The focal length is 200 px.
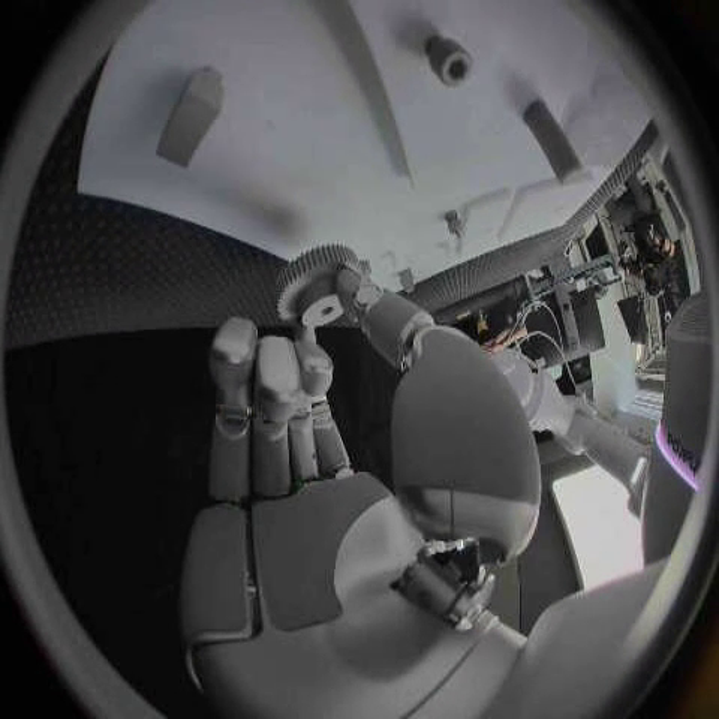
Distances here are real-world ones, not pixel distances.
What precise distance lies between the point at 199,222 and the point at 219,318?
0.149 meters

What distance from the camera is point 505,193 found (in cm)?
13.4

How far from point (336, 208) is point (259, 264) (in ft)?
0.269

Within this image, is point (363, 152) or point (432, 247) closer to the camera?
point (363, 152)

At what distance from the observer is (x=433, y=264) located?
0.276 metres

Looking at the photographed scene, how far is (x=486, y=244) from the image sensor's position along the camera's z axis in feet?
0.795

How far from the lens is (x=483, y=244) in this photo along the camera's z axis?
241 millimetres

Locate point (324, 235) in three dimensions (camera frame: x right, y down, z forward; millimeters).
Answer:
(-24, -80, 151)

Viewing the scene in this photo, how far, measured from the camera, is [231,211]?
0.095m

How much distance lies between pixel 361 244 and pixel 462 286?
0.420m

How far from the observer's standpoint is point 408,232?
18.2 centimetres

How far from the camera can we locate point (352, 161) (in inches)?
3.68

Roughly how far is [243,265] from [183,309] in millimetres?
84

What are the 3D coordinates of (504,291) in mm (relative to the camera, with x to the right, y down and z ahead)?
(1051, -378, 1149)

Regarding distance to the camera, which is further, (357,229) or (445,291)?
(445,291)

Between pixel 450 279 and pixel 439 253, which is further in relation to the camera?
pixel 450 279

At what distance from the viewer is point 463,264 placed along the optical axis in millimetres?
321

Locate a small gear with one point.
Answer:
(315, 286)
